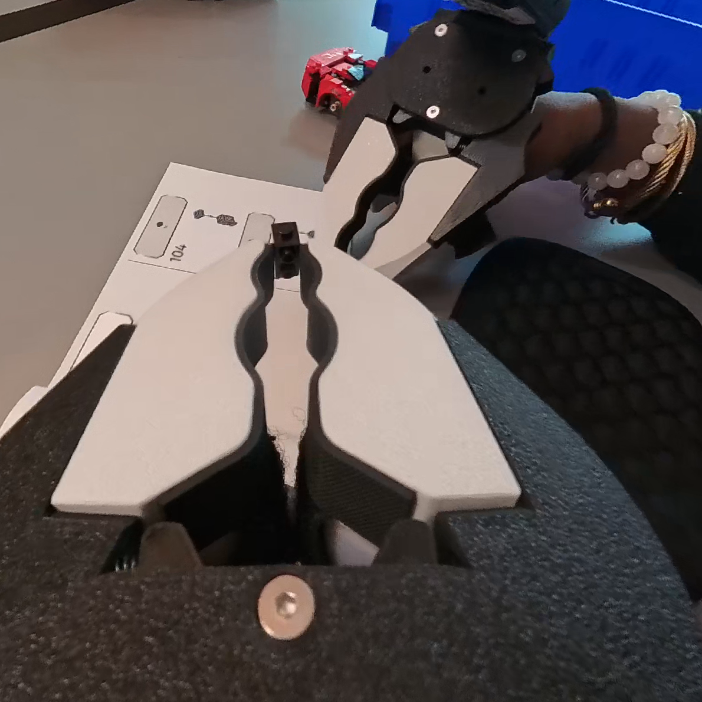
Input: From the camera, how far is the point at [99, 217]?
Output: 25 cm
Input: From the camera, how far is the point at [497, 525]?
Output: 7 cm
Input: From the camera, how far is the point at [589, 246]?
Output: 34 cm
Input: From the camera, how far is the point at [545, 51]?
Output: 21 cm
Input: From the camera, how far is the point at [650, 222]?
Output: 30 cm
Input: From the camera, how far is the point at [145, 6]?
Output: 42 cm
